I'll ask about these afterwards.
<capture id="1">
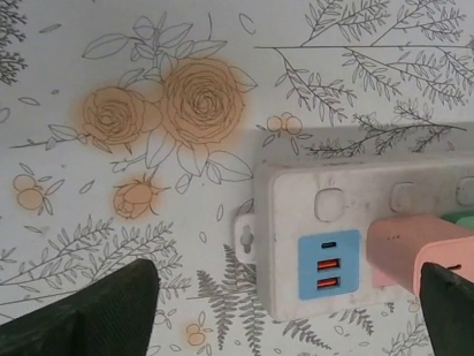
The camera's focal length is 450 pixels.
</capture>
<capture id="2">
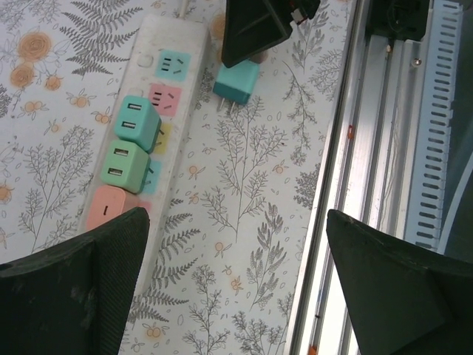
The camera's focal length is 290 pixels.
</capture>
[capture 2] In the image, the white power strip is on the left.
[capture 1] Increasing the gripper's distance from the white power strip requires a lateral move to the left.
